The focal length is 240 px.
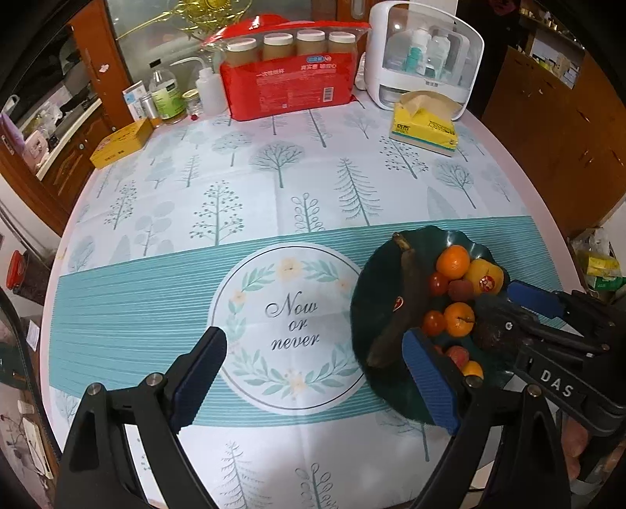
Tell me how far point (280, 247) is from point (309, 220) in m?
0.055

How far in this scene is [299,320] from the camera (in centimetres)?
25.9

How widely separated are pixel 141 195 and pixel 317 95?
1.354ft

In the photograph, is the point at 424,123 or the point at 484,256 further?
the point at 424,123

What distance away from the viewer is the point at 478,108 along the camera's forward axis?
152.2 centimetres

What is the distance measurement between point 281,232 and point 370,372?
0.659 feet

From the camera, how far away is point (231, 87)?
1.160 feet

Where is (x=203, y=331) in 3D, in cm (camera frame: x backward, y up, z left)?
(-25.4, -7.7, 12.7)

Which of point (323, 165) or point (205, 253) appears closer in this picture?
point (205, 253)

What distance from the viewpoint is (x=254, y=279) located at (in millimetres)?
282

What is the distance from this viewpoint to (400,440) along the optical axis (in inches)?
7.70

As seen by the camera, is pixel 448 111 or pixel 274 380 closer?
pixel 274 380

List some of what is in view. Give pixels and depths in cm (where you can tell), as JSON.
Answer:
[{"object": "white storage case", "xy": [423, 51]}, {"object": "yellow tissue box", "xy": [425, 125], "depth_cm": 35.3}, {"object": "bowl", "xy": [376, 274], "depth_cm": 25.8}, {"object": "small yellow box", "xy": [121, 143], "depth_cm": 39.9}]

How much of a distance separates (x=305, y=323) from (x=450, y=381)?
0.199 m

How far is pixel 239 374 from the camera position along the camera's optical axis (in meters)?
0.233

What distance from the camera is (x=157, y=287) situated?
0.909ft

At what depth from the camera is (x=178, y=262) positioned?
0.294 m

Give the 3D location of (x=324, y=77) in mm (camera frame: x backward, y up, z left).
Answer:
(-382, 384, -25)
